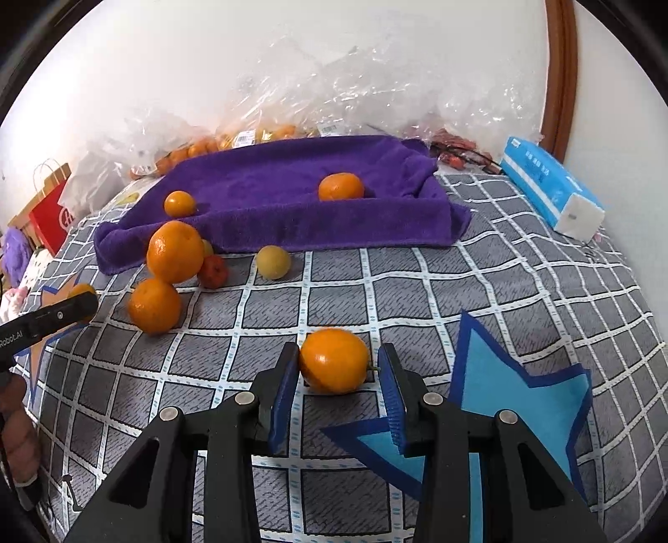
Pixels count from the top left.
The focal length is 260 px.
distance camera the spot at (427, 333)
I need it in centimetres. Around 14.2 cm.
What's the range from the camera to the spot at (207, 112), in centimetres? 41.5 cm, roughly.
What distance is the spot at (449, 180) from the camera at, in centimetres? I'd say 28.6 cm.
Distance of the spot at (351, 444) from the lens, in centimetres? It's 9.8 cm away.
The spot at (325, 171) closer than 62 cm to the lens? yes
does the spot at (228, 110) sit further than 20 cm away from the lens yes
